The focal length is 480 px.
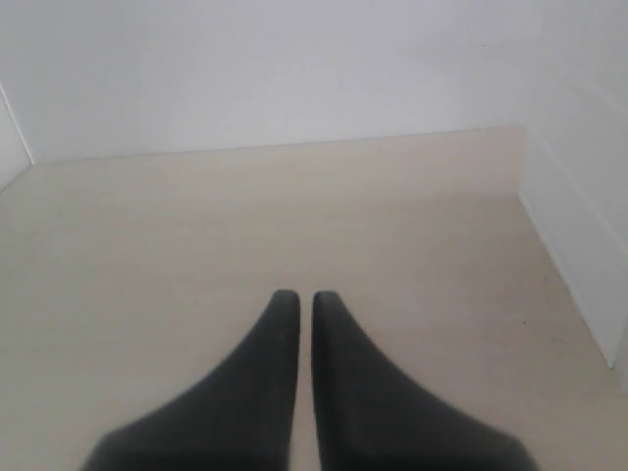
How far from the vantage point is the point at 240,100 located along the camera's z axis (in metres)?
0.647

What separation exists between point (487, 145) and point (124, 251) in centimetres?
45.0

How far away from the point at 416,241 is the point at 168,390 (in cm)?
25.2

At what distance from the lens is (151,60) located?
2.042ft

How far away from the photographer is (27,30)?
1.993 ft

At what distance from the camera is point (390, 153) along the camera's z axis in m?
0.631

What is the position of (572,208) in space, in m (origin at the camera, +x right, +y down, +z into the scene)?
(0.202, -0.004, 0.378)

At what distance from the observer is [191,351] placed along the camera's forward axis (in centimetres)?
37.1

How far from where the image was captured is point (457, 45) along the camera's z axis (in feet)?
1.975

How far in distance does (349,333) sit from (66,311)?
0.410 meters

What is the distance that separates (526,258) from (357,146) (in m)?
0.297

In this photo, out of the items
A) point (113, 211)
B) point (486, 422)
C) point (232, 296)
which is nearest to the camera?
point (486, 422)

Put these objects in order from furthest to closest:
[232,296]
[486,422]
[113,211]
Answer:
[113,211], [232,296], [486,422]

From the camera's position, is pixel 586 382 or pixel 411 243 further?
pixel 411 243

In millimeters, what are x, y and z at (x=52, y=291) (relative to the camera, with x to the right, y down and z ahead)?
(-242, 73, 455)

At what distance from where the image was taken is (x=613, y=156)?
1.024 feet

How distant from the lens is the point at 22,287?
466mm

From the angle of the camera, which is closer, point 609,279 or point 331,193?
point 609,279

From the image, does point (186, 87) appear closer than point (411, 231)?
No

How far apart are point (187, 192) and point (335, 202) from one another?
7.40 inches

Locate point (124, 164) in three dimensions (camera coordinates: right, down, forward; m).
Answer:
(-0.268, -0.070, 0.693)

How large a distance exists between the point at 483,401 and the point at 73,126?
620 mm

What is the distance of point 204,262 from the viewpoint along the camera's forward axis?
469mm
